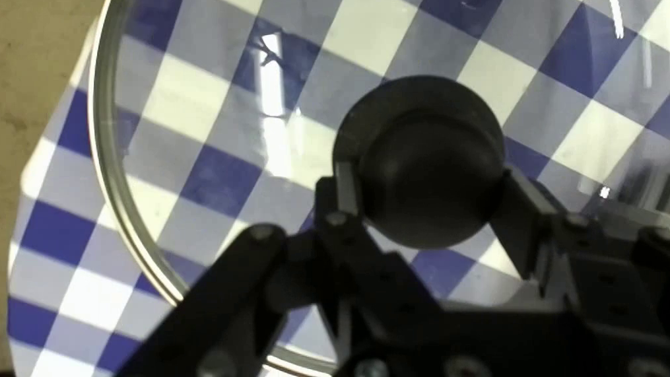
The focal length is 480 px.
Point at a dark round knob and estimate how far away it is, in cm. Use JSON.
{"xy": [433, 185], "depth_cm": 14.7}
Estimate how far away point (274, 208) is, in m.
0.33
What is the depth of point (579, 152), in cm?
31.1
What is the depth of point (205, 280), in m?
0.10
